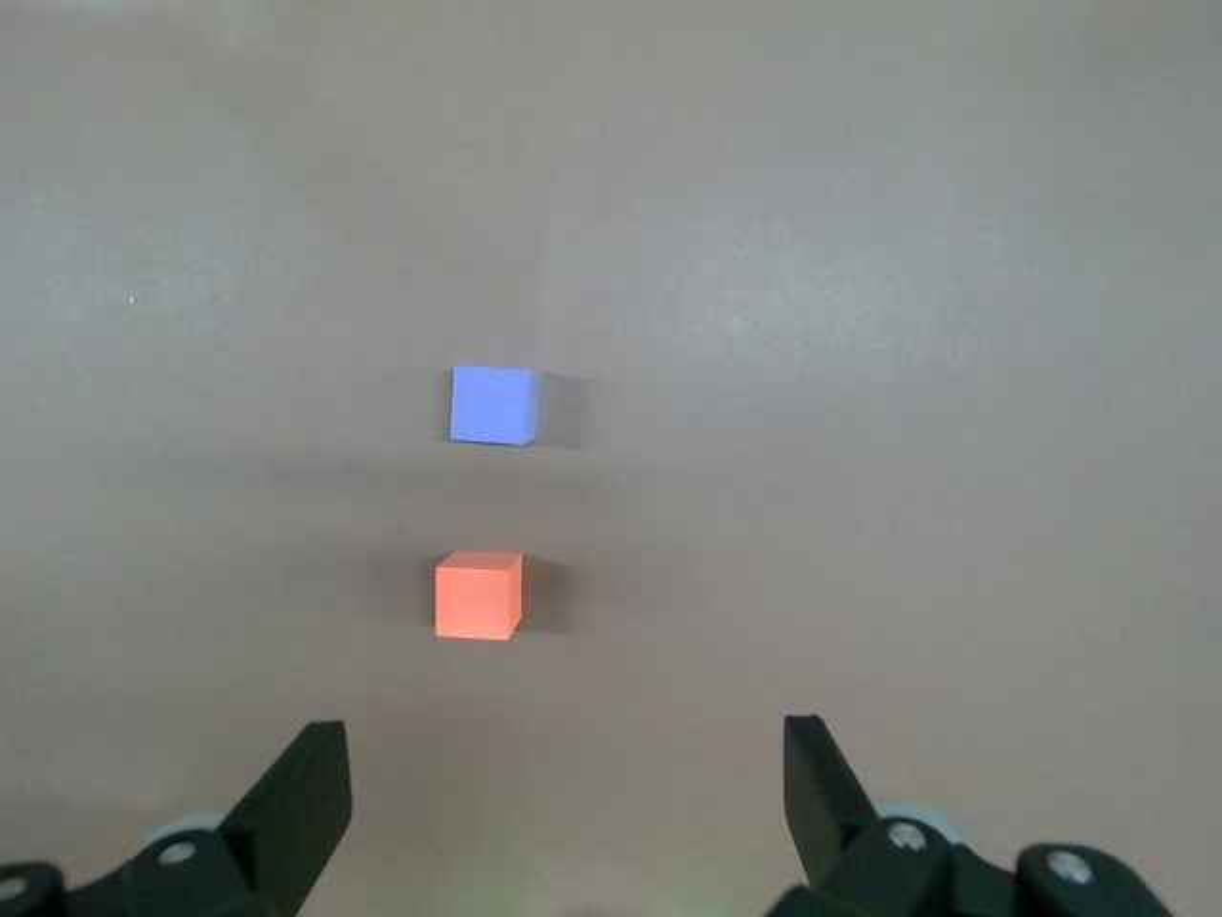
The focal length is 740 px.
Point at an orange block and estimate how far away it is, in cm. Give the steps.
Pixel: (478, 581)
Edge pixels: (435, 593), (519, 596)
Size in pixels = √((519 − 435)² + (596 − 593)²) = 84 px
True size ≈ 7.0 cm
Distance = focal length × true size / size in pixels = 740 × 7.0 / 84 = 61.7 cm
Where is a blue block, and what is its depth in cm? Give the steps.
Pixel: (493, 409)
Edge pixels: (454, 402), (535, 408)
Size in pixels = √((535 − 454)² + (408 − 402)²) = 81 px
True size ≈ 6.6 cm
Distance = focal length × true size / size in pixels = 740 × 6.6 / 81 = 60.3 cm
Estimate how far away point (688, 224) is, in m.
0.623
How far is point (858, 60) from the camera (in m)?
0.596
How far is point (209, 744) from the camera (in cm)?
71.7
